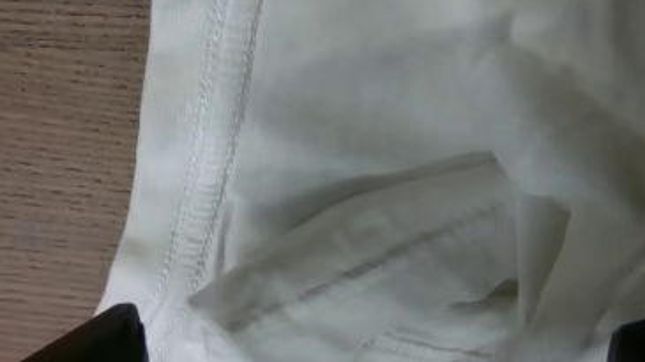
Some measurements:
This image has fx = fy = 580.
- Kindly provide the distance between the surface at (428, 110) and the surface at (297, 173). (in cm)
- 3.1 centimeters
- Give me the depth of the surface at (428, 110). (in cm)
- 11.3 centimeters
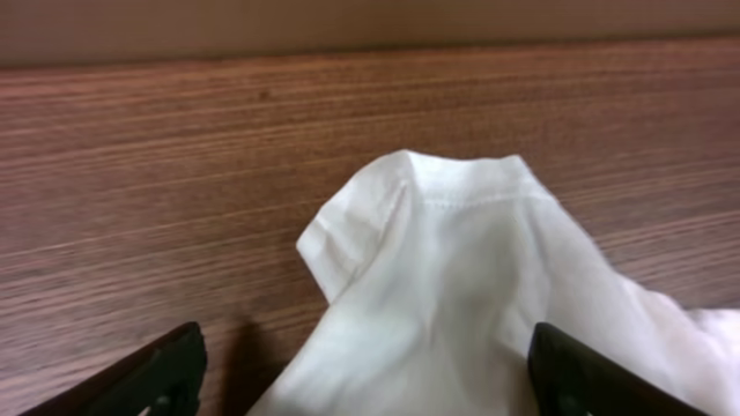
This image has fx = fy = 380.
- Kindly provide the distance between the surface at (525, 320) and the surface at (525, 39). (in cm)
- 14.1 centimeters
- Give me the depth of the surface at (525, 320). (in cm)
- 12.1 centimeters
